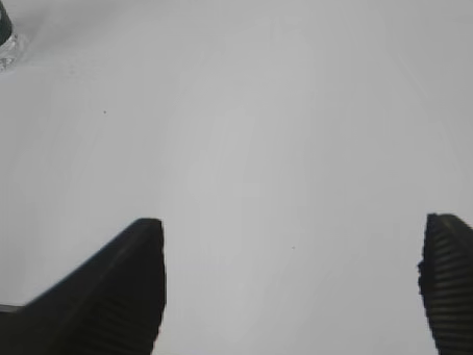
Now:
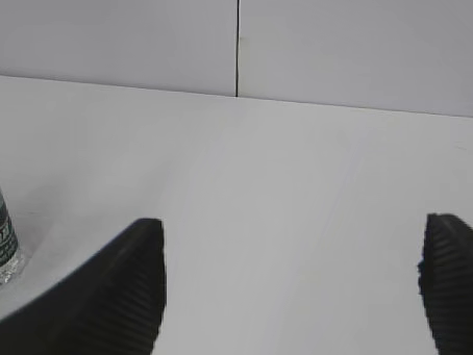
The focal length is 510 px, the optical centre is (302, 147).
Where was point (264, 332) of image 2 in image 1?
[280, 131]
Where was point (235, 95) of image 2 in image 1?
out of view
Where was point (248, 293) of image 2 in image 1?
[264, 94]
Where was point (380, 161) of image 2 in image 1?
out of view
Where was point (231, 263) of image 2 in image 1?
[247, 65]
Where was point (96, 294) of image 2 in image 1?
on the gripper
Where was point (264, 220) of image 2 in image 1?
[281, 22]
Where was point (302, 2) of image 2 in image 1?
out of view
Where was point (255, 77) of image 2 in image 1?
out of view
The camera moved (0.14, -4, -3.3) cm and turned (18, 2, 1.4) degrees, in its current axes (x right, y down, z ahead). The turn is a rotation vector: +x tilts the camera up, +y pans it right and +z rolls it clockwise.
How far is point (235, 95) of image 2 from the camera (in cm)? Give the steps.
Match in image 1: out of view, so can't triangulate
Depth by eye ≈ 79.4 cm
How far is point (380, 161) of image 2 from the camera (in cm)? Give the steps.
Match in image 1: out of view, so can't triangulate
Depth by eye ≈ 66.7 cm
